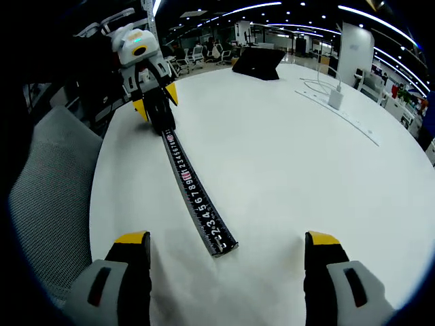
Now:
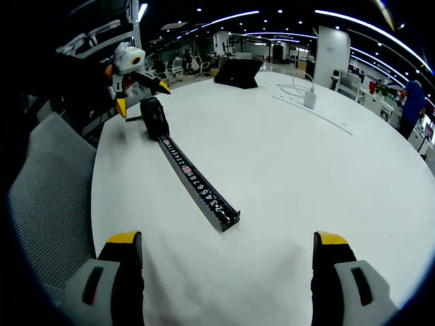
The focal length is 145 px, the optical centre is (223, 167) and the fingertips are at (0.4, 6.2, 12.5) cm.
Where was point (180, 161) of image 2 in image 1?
[181, 163]
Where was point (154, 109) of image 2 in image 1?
[157, 101]
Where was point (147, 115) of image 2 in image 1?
[149, 107]
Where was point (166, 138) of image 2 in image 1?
[171, 133]
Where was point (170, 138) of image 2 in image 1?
[174, 133]
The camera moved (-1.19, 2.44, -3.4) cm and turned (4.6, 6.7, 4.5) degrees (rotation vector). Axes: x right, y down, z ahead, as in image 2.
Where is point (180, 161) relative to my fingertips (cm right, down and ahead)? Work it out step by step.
In image 1: (181, 163)
Lens distortion: small
Corrected for the turn = (181, 163) rotated by (-4.6, -6.7, -4.5) degrees = (162, 179)
Parallax in x = 162 − 180 = -18 px
Pixels from centre = 162 − 223 = -61 px
Depth = (focal length × move right − pixels from centre × move ahead) / parallax = (145 × (-1.19) − (-61) × (-3.4)) / (-18) = (-172.55 − 207.4) / (-18) = -379.95 / (-18) = 21.1 cm
Right of the camera ≈ -6.5 cm
Down from the camera ≈ -0.9 cm
Offset = (right, down, depth) − fingertips = (-6.5, -0.9, 21.1) − (0.4, 6.2, 12.5) = (-6.9, -7.1, 8.6) cm
Would closing now pinch that exact spot? no
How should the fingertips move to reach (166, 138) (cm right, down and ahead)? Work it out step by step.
In image 1: (171, 133)
Lens distortion: small
Corrected for the turn = (171, 133) rotated by (-4.6, -6.7, -4.5) degrees = (150, 149)
Parallax in x = 150 − 166 = -16 px
Pixels from centre = 150 − 223 = -73 px
Depth = (focal length × move right − pixels from centre × move ahead) / parallax = (145 × (-1.19) − (-73) × (-3.4)) / (-16) = (-172.55 − 248.2) / (-16) = -420.75 / (-16) = 26.3 cm
Right of the camera ≈ -11.0 cm
Down from the camera ≈ -5.5 cm
Offset = (right, down, depth) − fingertips = (-11.0, -5.5, 26.3) − (0.4, 6.2, 12.5) = (-11.4, -11.7, 13.8) cm
Would closing now pinch that exact spot? no
